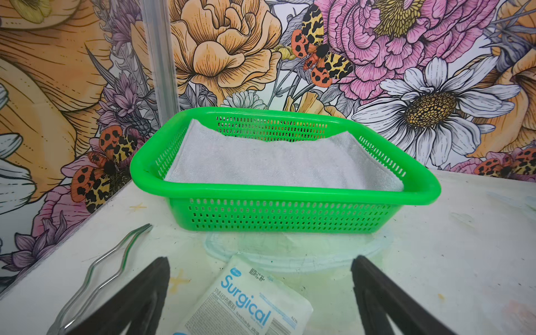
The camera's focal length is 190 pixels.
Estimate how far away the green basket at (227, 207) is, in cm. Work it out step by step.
True size ~ 36.4 cm
Opposite edges: (130, 167), (431, 173)
Size in the image = sqrt((431 - 130)**2 + (173 - 167)**2) = 301 px
Distance from the camera = focal length * true size / size in the image = 190 * 36.4 / 301 = 23.0 cm
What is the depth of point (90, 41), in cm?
28.3
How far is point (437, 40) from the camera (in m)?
0.388
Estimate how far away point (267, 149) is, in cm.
35.8
